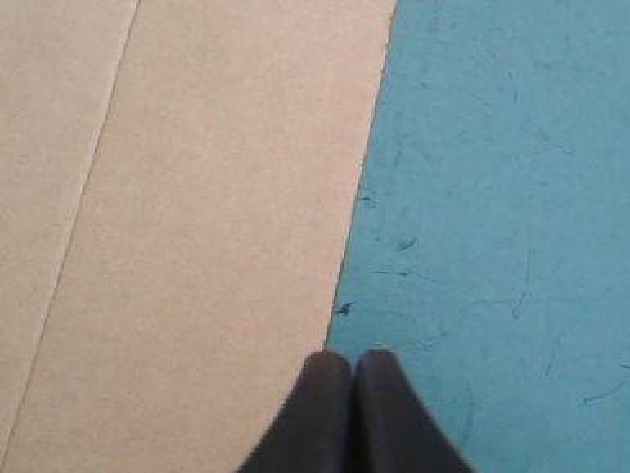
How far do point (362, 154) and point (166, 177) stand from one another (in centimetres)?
7.4

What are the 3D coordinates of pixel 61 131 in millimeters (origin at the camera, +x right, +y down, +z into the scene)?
(-93, -39, 300)

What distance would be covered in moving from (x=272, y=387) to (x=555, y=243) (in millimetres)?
118

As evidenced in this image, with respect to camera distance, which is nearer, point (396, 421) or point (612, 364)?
point (396, 421)

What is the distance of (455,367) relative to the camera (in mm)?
295

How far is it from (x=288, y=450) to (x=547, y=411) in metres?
0.224

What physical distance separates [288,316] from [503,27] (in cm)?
14.2

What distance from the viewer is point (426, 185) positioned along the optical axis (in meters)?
0.306

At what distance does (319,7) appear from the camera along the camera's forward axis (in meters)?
0.314

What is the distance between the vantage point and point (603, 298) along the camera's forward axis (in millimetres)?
299

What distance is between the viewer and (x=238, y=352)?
0.288 metres

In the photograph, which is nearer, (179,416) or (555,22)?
(179,416)

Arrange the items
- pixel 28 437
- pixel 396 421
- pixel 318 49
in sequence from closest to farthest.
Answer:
pixel 396 421 < pixel 28 437 < pixel 318 49

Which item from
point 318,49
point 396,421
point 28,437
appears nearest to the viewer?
point 396,421

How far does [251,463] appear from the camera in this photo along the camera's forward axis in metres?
0.088

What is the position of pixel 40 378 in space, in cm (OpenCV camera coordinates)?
(-9.4, 4.8, 28.4)

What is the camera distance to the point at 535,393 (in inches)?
11.57

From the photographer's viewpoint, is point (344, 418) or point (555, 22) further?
point (555, 22)

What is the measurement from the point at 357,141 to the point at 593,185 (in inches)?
3.61

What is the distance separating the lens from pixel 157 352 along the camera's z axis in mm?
287

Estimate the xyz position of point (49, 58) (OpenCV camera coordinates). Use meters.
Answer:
(-0.099, -0.067, 0.305)

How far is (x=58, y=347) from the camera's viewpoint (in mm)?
286

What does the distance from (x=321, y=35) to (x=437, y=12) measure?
1.88 inches
